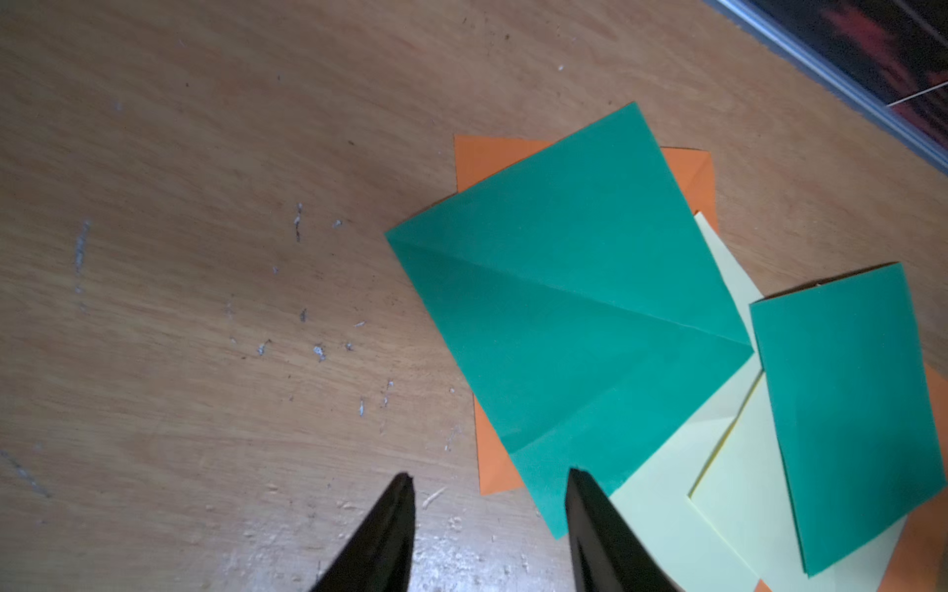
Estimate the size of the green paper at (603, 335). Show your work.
Real span: about 19.1 cm
Edges: (509, 168), (663, 442)
Apparent span = sqrt((663 - 509)^2 + (442 - 168)^2) = 314 px
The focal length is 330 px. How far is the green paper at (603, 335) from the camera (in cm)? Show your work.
Distance = focal length * real span / apparent span = 330 * 19.1 / 314 = 20.1 cm
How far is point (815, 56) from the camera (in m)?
0.298
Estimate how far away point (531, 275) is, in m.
0.200
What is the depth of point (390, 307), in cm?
17.7
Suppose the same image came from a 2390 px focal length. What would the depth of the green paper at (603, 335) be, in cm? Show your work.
Distance = focal length * real span / apparent span = 2390 * 19.1 / 314 = 145.4 cm
